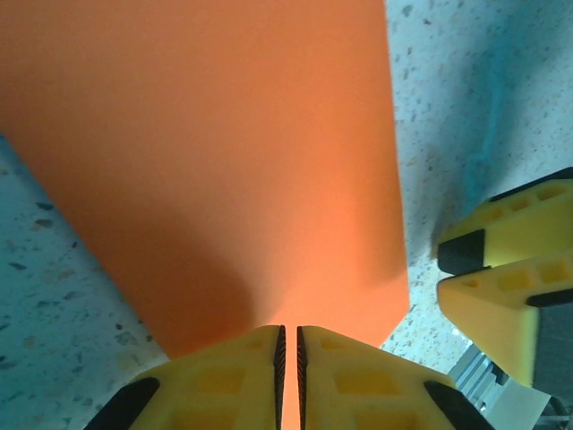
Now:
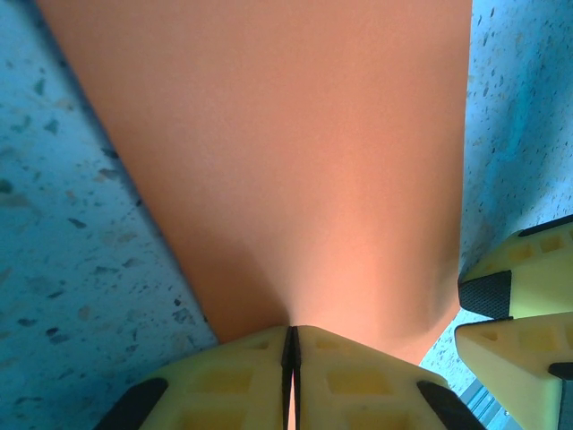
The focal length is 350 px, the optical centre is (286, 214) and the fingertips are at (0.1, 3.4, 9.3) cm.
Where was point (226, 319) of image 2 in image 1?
[173, 335]
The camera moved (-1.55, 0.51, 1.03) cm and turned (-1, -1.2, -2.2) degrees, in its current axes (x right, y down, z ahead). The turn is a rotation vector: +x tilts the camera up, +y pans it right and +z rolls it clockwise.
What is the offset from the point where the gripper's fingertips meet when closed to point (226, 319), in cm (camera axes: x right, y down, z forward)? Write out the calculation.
In image 1: (173, 335)
Lens distortion: small
With the camera's turn undone = (173, 335) rotated by (1, 1.2, 2.2) degrees = (177, 323)
Parallax in x = 177 − 226 = -49 px
Pixels from centre = 177 − 286 = -109 px
Depth = (focal length × move right − pixels from centre × move ahead) ÷ parallax = (350 × (-1.55) − (-109) × 1.03) ÷ (-49) = (-542.5 − (-112.27)) ÷ (-49) = -430.23 ÷ (-49) = 8.8 cm
Right of the camera = (x − centre x) × depth ÷ focal length = (226 − 286) × 8.8 ÷ 350 = -1.5 cm
Down from the camera = (y − centre y) × depth ÷ focal length = (319 − 214) × 8.8 ÷ 350 = 2.6 cm
From the fingertips = (right, down, depth) − fingertips = (-1.5, 2.6, 8.8) − (0.1, 3.4, 9.3) = (-1.6, -0.8, -0.5) cm
Between the fingers? yes
